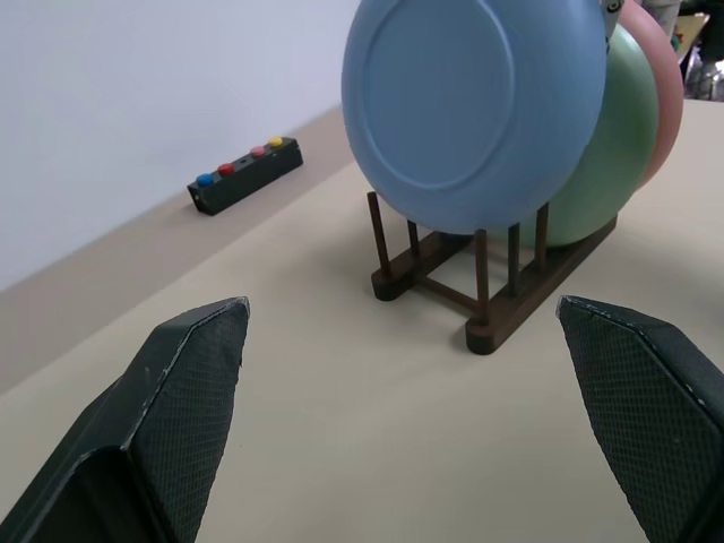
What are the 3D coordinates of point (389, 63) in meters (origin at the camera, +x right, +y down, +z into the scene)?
(0.018, -0.128, 0.267)

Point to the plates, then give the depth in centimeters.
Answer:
[475,109], 23.9 centimeters

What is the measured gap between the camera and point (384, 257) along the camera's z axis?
0.365 metres

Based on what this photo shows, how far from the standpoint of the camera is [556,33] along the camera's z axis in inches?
8.37

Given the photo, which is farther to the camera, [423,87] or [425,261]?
[425,261]

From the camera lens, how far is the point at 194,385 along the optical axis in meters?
0.071

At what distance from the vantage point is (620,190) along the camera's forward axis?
1.018ft

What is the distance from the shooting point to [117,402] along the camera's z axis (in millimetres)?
61

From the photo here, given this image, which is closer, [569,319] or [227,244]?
[569,319]

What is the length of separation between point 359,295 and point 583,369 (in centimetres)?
30.2

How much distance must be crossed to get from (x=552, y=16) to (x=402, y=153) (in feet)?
0.370

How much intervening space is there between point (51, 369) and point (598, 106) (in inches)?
18.33

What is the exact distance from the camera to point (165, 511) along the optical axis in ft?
0.201

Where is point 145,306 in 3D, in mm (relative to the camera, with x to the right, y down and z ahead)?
(-215, 32, 442)

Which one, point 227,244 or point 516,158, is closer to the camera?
point 516,158

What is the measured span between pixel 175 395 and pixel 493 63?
22.4 centimetres

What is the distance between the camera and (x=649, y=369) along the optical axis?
6.9 cm

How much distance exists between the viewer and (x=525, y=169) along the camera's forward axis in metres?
0.240
